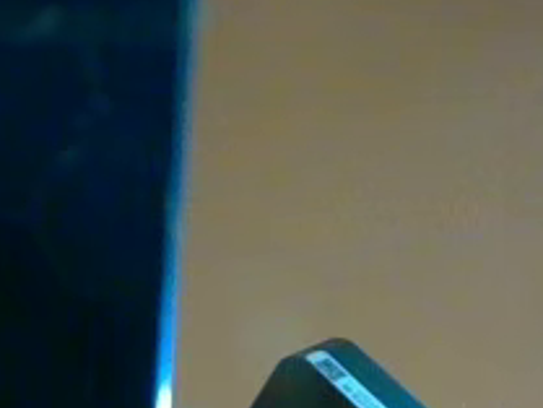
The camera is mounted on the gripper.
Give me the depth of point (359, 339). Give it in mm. 1019 mm
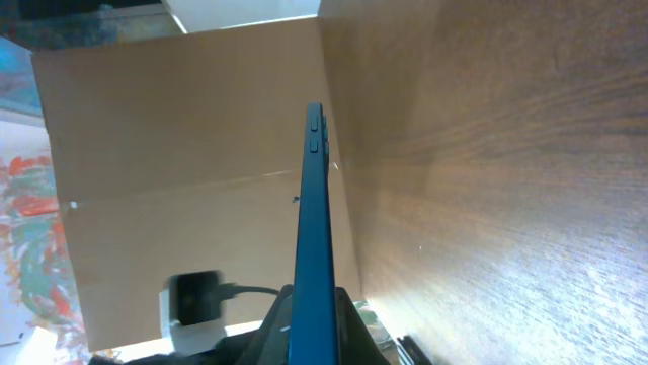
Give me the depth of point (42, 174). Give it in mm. 2691 mm
